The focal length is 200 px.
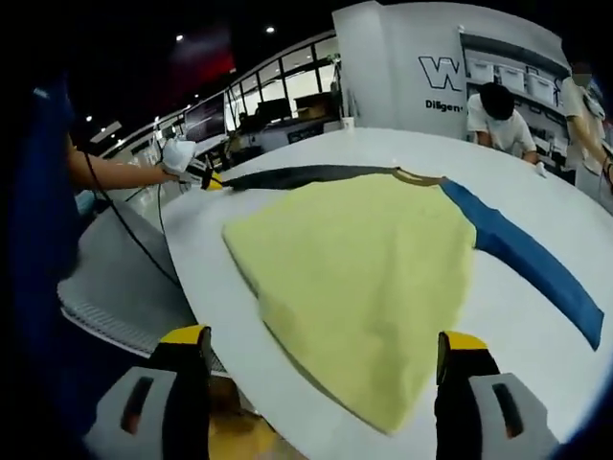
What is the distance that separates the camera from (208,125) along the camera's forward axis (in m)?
0.768

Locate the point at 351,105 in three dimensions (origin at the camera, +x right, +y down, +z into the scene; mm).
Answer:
(456, -1816, 2294)

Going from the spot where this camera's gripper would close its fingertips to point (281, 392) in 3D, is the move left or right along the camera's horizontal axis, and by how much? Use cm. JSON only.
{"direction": "left", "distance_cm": 4.2}

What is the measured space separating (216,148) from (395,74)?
2483 mm

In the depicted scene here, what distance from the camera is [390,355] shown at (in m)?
0.145

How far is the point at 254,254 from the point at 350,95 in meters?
2.790

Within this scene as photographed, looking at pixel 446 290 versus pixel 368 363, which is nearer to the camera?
pixel 368 363

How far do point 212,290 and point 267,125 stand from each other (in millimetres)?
3111

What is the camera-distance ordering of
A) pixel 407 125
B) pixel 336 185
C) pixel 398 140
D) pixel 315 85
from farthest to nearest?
pixel 315 85 > pixel 407 125 > pixel 398 140 > pixel 336 185

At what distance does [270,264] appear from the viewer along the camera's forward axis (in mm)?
260

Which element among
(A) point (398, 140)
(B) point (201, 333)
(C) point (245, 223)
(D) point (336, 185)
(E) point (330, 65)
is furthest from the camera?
(E) point (330, 65)

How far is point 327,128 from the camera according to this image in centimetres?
245.5

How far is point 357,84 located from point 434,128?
1.171 metres

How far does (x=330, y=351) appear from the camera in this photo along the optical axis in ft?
0.523

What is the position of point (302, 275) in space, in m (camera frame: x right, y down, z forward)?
(-0.019, 0.042, 0.237)

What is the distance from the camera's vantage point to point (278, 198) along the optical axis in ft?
1.348

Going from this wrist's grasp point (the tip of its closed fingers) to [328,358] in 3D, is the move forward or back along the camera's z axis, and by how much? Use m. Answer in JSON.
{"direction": "forward", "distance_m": 0.026}

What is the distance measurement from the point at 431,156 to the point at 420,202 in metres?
0.353

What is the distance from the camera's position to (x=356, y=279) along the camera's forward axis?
0.218m

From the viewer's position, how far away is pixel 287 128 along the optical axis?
2.182m

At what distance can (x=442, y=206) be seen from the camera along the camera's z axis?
1.007 feet

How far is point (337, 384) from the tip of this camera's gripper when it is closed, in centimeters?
6.3

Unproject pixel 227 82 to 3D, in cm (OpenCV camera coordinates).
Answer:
(-282.1, -487.1, 441.1)

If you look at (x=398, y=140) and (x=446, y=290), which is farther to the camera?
(x=398, y=140)

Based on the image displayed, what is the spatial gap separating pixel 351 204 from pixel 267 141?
100.63 inches

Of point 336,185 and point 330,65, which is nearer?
point 336,185

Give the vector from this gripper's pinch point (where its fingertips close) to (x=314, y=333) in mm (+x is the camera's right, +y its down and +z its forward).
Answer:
(-15, 32, 49)
